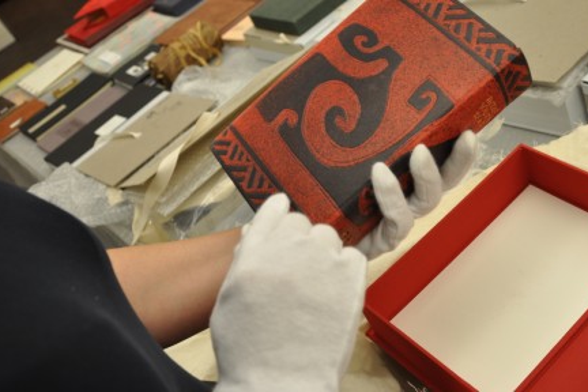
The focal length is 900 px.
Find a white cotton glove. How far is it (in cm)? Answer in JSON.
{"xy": [421, 193], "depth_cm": 74.2}
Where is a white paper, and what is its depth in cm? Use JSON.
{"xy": [51, 71], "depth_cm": 154.2}
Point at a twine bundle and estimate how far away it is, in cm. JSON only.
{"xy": [187, 52], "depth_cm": 133.9}
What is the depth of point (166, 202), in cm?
104.1
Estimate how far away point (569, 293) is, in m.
0.72
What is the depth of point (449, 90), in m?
0.73
